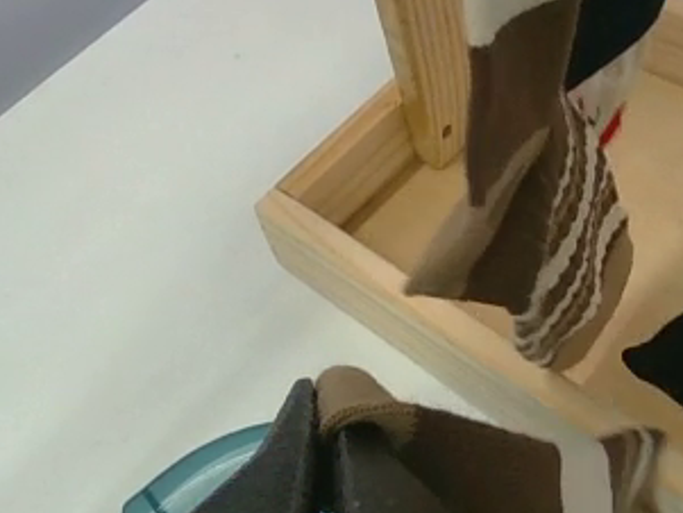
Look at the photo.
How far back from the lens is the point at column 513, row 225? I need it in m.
0.220 m
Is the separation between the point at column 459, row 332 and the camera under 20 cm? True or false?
false
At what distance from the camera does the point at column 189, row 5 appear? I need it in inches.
25.1 in
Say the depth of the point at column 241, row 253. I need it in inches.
19.5 in
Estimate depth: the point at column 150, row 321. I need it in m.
0.481 m
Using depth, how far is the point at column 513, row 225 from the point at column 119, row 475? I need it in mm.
285 mm
